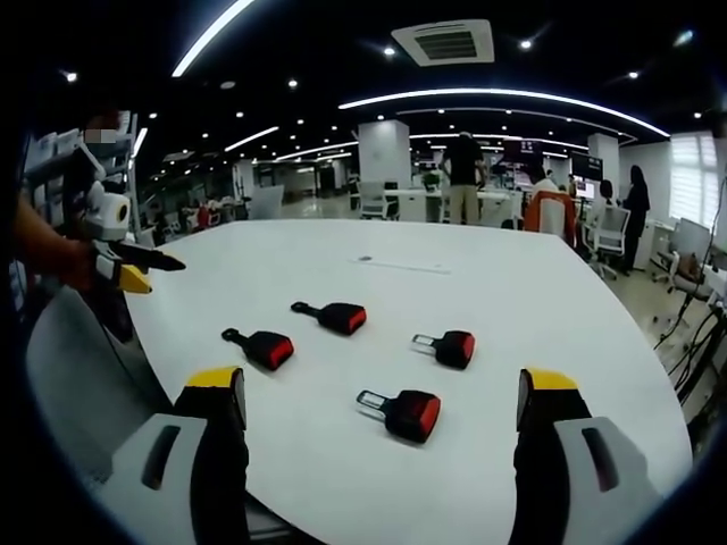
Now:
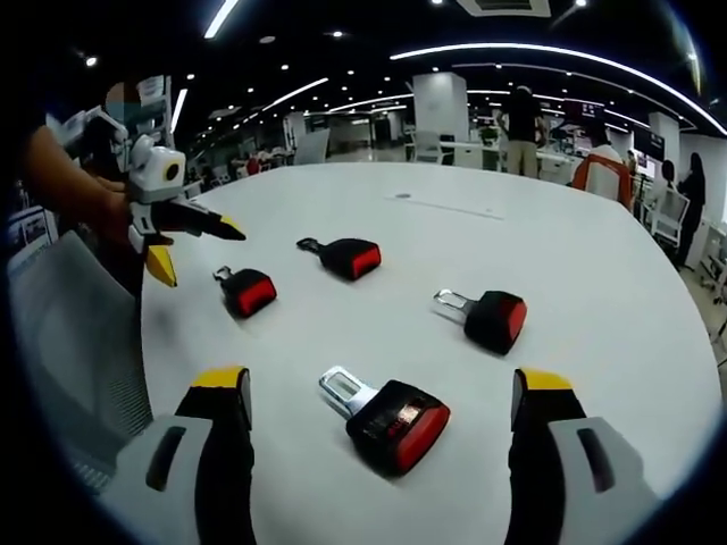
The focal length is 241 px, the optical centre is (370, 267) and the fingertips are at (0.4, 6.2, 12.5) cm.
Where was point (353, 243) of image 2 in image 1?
[344, 307]
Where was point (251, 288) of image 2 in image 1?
[276, 348]
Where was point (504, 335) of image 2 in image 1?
[462, 357]
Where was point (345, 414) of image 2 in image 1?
[377, 417]
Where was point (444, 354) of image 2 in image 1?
[426, 374]
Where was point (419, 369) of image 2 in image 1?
[414, 385]
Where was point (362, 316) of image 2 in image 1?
[365, 358]
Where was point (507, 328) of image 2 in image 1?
[463, 353]
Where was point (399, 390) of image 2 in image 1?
[410, 394]
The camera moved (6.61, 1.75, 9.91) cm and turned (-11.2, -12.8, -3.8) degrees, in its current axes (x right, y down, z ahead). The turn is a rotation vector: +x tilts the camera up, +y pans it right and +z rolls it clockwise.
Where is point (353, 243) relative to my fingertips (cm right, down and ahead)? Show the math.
In image 1: (344, 307)
Lens distortion: small
Without the rotation = (344, 307) rotated by (11.2, 12.8, 3.8) degrees = (397, 259)
Disparity in x = 397 − 353 = 44 px
Pixels from centre = 397 − 370 = 27 px
Depth = (focal length × move right − pixels from centre × move ahead) / disparity = (241 × 6.61 − 27 × 9.91) / 44 = (1593.01 − 267.57) / 44 = 1325.44 / 44 = 30.1 cm
Right of the camera = (x − centre x) × depth / focal length = (353 − 370) × 30.1 / 241 = -2.1 cm
Down from the camera = (y − centre y) × depth / focal length = (243 − 267) × 30.1 / 241 = -3.0 cm
From the fingertips = (right, down, depth) − fingertips = (-2.1, -3.0, 30.1) − (0.4, 6.2, 12.5) = (-2.5, -9.2, 17.6) cm
Is that point where the fingertips would close? no
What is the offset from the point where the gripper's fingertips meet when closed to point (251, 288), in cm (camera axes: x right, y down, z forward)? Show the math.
In image 1: (276, 348)
Lens distortion: small
Without the rotation = (276, 348) rotated by (11.2, 12.8, 3.8) degrees = (333, 291)
Disparity in x = 333 − 251 = 82 px
Pixels from centre = 333 − 370 = -37 px
Depth = (focal length × move right − pixels from centre × move ahead) / disparity = (241 × 6.61 − (-37) × 9.91) / 82 = (1593.01 − (-366.67)) / 82 = 1959.68 / 82 = 23.9 cm
Right of the camera ≈ -13.0 cm
Down from the camera ≈ 2.3 cm
From the fingertips = (right, down, depth) − fingertips = (-13.0, 2.3, 23.9) − (0.4, 6.2, 12.5) = (-13.4, -3.9, 11.4) cm
Is that point where the fingertips would close? no
